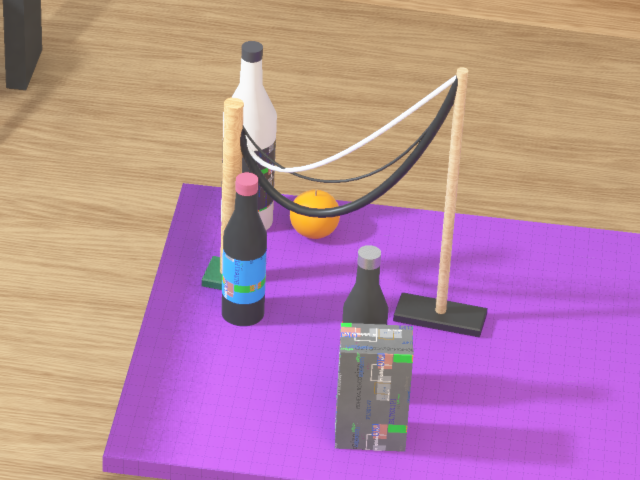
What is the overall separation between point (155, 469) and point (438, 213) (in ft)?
2.241

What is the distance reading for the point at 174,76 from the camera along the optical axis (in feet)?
17.753

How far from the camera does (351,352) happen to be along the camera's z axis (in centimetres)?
328.2

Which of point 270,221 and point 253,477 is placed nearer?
point 253,477

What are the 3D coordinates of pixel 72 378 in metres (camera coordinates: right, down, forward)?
(-0.444, 0.249, 4.626)

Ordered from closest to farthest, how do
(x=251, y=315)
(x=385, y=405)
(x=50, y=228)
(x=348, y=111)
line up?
1. (x=385, y=405)
2. (x=251, y=315)
3. (x=50, y=228)
4. (x=348, y=111)

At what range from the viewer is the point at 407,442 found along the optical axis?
339.8cm

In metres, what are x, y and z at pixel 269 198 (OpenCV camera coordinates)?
(-0.073, -0.060, 3.723)

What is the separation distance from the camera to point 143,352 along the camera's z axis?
3521 millimetres

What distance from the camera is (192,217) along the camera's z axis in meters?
3.770

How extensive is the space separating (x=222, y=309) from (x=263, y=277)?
0.273 feet

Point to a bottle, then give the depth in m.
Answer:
(244,257), 3.501 m

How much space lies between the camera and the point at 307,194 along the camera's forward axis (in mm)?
3716

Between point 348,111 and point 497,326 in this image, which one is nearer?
point 497,326

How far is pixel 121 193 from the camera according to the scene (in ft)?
16.651

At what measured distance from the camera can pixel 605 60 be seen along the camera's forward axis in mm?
5530

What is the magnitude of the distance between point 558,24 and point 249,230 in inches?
89.15

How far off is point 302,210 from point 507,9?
7.193ft
